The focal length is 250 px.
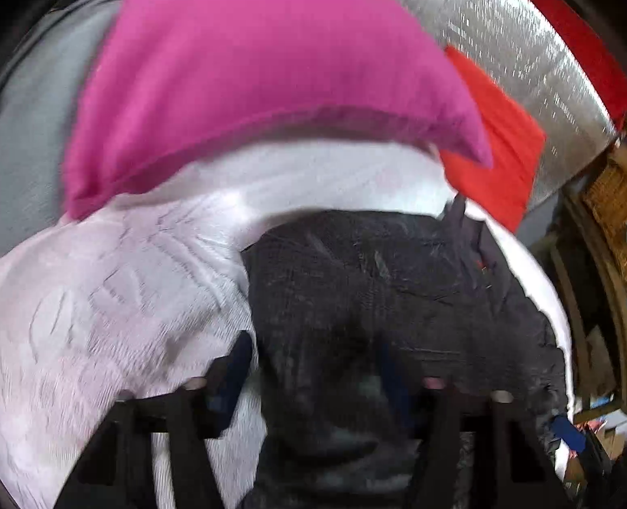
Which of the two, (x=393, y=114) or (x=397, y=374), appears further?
(x=393, y=114)

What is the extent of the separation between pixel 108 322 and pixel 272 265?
4.53 inches

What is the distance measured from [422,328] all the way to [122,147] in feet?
0.70

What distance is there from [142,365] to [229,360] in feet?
0.23

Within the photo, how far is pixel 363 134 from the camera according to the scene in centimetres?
22.8

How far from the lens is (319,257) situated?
16.4 cm

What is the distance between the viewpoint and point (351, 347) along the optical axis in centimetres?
12.5

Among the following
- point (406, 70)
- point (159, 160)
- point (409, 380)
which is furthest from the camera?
point (406, 70)

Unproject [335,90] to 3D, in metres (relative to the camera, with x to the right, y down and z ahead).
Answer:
(0.013, -0.095, 0.119)

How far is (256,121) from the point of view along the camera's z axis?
0.373ft

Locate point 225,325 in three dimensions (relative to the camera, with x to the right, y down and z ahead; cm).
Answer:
(-5.3, 4.2, 13.7)

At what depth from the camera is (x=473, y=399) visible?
0.207 feet

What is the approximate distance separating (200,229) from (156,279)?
0.171 feet

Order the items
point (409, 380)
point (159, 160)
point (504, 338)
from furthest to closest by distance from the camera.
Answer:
point (504, 338)
point (159, 160)
point (409, 380)

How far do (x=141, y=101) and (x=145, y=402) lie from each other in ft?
0.42

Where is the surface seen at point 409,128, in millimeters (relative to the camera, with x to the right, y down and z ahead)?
(74, -99, 164)

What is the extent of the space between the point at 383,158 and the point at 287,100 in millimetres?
154

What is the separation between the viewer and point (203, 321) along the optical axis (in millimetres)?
134

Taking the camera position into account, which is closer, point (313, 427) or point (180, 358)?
point (313, 427)

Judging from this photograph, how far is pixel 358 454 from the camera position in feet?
0.29

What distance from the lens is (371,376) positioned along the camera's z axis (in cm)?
11.7

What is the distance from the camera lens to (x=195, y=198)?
7.47 inches

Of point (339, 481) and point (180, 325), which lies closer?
point (339, 481)
